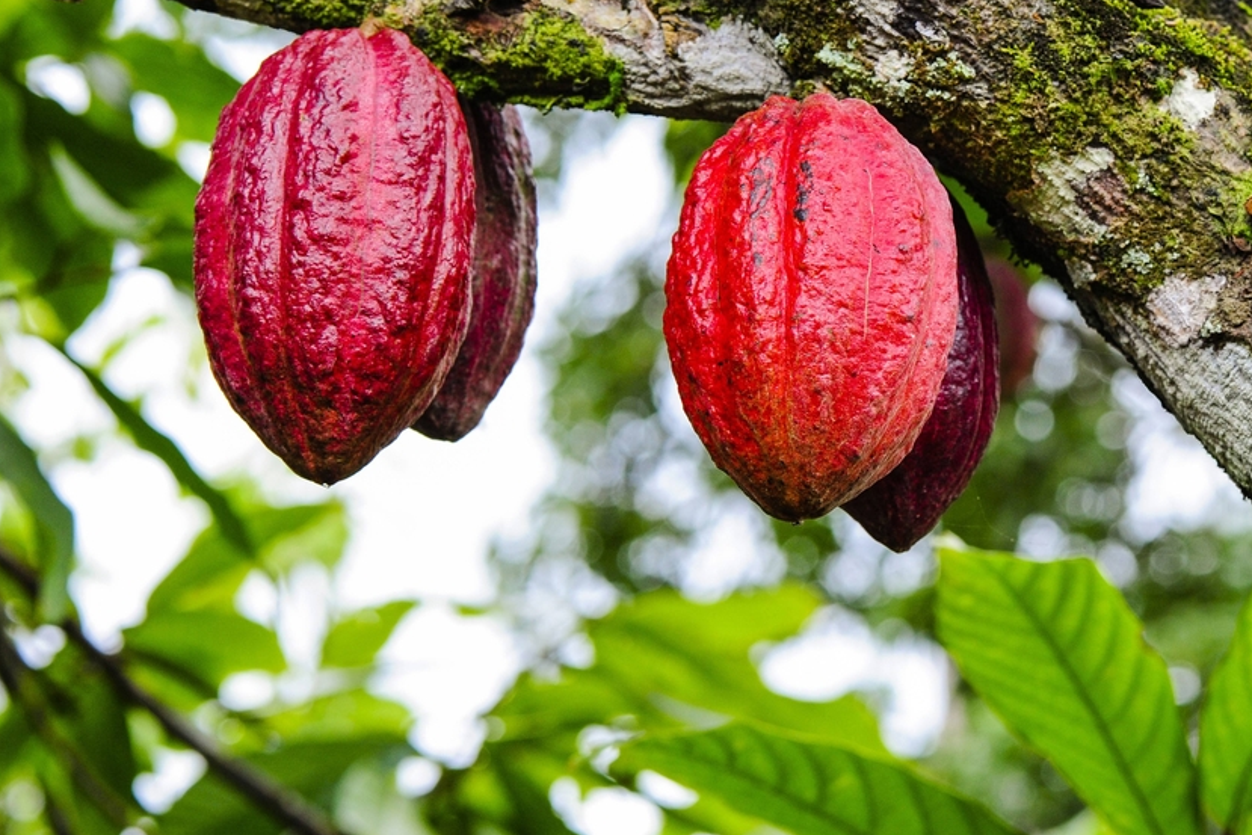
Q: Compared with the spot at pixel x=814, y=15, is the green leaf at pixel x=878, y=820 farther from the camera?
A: yes
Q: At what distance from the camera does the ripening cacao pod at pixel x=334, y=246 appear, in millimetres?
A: 737 mm
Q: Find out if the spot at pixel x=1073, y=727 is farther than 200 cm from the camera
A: no
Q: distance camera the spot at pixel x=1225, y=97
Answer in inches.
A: 30.1 in
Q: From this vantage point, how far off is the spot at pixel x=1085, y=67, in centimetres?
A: 76.0 cm
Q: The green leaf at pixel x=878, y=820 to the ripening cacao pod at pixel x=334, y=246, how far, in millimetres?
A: 373 mm
